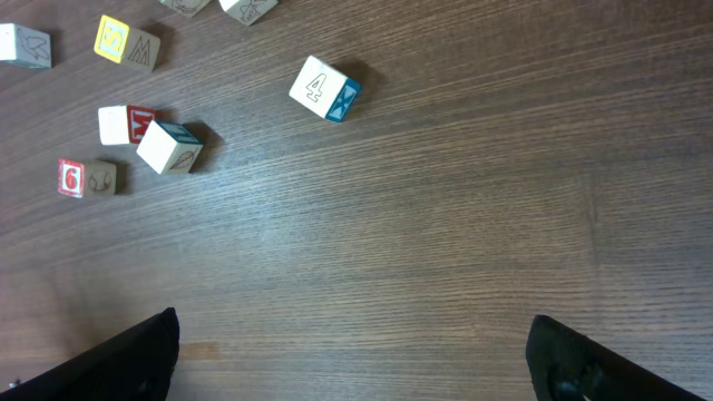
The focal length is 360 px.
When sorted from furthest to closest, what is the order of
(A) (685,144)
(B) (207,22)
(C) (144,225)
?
(C) (144,225) > (B) (207,22) > (A) (685,144)

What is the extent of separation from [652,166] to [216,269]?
12.27 inches

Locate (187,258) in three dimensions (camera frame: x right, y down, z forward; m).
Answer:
(-0.142, 0.051, 0.310)

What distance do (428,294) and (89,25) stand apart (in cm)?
37.1

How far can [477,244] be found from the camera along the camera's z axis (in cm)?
23.8

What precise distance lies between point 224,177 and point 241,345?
141 mm

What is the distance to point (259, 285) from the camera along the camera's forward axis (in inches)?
11.44

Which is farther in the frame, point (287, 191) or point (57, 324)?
point (57, 324)

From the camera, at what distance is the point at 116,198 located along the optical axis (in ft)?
1.079

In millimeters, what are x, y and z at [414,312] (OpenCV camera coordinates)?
(44, 80, 254)

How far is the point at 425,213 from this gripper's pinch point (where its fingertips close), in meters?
0.162

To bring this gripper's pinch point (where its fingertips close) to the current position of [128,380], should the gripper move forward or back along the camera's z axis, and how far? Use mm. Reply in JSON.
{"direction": "back", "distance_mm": 20}

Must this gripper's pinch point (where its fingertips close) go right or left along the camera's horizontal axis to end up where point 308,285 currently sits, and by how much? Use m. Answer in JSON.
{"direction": "left", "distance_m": 0.034}

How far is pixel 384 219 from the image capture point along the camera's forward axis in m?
0.255

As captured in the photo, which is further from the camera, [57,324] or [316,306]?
[57,324]

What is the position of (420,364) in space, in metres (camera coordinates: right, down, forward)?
(0.048, 0.118, 0.256)

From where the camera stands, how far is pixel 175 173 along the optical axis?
28.8cm

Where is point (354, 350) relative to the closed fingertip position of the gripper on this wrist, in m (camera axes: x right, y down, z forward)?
(0.001, 0.078, 0.176)

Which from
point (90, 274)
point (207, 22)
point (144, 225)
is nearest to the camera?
point (207, 22)

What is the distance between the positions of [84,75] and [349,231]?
28.8 centimetres

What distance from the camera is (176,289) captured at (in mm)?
316

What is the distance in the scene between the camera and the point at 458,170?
23.8 cm

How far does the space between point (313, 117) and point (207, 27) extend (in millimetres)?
118

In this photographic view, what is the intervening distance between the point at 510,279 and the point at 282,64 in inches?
8.67

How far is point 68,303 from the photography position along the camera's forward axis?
35.9 cm

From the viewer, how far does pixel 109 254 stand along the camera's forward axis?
337mm

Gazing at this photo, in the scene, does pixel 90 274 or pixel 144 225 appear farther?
pixel 90 274
